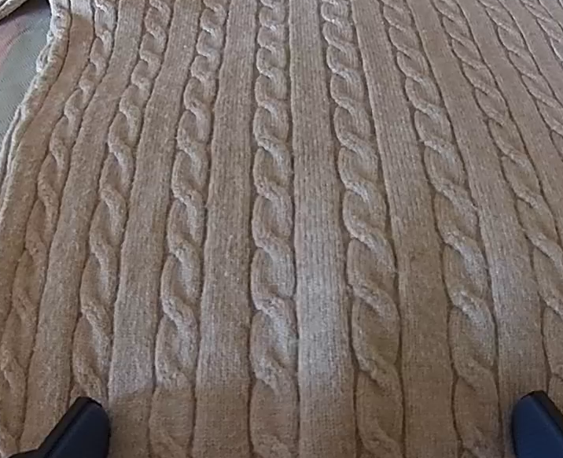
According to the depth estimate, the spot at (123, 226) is 13.3 cm from the camera.
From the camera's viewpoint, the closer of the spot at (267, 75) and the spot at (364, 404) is the spot at (364, 404).
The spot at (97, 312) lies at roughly 11.9 cm from the camera.
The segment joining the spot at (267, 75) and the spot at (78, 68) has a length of 8.0 cm.
